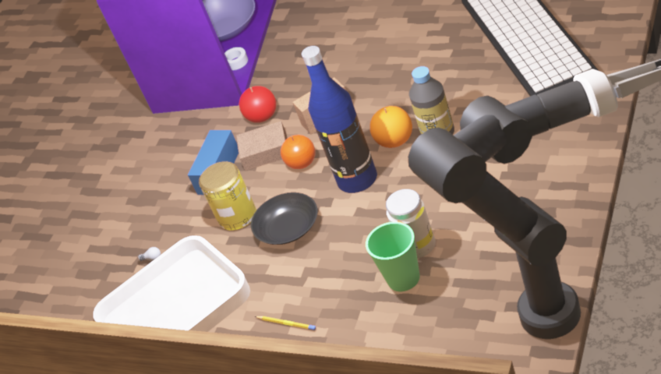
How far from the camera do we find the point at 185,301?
214.9 cm

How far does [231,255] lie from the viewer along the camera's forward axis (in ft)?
7.219

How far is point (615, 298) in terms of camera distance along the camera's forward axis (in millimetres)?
3095

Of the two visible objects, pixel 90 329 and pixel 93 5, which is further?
pixel 93 5

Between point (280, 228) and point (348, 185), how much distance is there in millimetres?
145

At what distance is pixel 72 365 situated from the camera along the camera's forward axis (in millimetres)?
1778

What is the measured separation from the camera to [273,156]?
7.659ft

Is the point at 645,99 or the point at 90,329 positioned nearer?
the point at 90,329

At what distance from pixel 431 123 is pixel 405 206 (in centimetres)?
26.8

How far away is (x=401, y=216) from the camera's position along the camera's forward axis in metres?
2.000

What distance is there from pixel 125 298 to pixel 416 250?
1.734ft

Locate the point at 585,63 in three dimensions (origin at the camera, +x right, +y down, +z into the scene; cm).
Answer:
(46.8, -22.7, 227.6)

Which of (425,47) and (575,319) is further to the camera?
(425,47)

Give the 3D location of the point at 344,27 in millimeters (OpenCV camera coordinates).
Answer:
(28, -331, 2579)

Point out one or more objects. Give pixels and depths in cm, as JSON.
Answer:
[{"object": "cup", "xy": [394, 255], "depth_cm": 205.2}, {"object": "jar", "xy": [413, 217], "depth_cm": 200.8}]

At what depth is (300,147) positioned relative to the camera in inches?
89.32

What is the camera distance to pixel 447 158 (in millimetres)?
1575

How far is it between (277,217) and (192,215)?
0.573 ft
